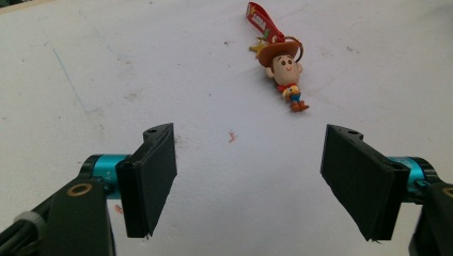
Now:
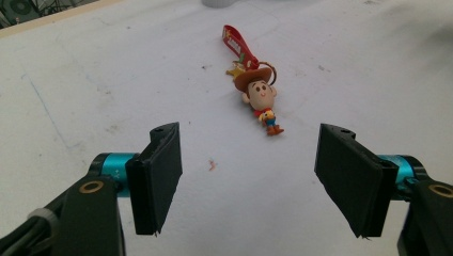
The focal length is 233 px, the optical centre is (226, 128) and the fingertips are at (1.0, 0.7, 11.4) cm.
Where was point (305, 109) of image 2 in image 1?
[331, 88]
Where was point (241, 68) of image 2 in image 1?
[265, 44]
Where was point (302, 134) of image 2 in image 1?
[328, 113]
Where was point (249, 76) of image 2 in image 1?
[274, 49]
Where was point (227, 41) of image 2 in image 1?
[251, 17]
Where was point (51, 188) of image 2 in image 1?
[69, 149]
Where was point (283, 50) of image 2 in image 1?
[310, 30]
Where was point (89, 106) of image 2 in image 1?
[108, 74]
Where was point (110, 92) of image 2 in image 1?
[130, 62]
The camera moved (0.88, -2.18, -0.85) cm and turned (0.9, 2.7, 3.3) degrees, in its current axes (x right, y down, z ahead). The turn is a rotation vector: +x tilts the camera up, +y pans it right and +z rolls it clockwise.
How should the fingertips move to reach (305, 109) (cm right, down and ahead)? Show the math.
Same point in image 1: (331, 88)
Lens distortion: small
With the camera's turn undone = (331, 88) rotated by (-0.9, -2.7, -3.3) degrees = (316, 87)
Disparity in y = 87 - 109 = -22 px
Pixels from centre = 87 - 128 = -41 px
Depth = (focal length × move down - pixels from centre × move ahead) / disparity = (233 × (-2.18) - (-41) × (-0.85)) / (-22) = (-507.94 - 34.85) / (-22) = -542.79 / (-22) = 24.7 cm
Right of the camera = (x - centre x) × depth / focal length = (305 - 226) × 24.7 / 233 = 8.4 cm
Down from the camera = (y - centre y) × depth / focal length = (109 - 128) × 24.7 / 233 = -2.0 cm
From the fingertips = (right, down, depth) - fingertips = (8.4, -2.0, 24.7) - (1.0, 0.7, 11.4) = (7.4, -2.7, 13.3) cm
Between the fingers? no
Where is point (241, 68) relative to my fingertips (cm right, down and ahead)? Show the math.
Same point in image 1: (265, 44)
Lens distortion: small
With the camera's turn undone = (265, 44) rotated by (-0.9, -2.7, -3.3) degrees = (249, 47)
Disparity in y = 47 - 68 = -21 px
Pixels from centre = 47 - 128 = -81 px
Depth = (focal length × move down - pixels from centre × move ahead) / disparity = (233 × (-2.18) - (-81) × (-0.85)) / (-21) = (-507.94 - 68.85) / (-21) = -576.79 / (-21) = 27.5 cm
Right of the camera = (x - centre x) × depth / focal length = (241 - 226) × 27.5 / 233 = 1.8 cm
Down from the camera = (y - centre y) × depth / focal length = (68 - 128) × 27.5 / 233 = -7.1 cm
From the fingertips = (right, down, depth) - fingertips = (1.8, -7.1, 27.5) - (1.0, 0.7, 11.4) = (0.8, -7.8, 16.1) cm
Between the fingers? no
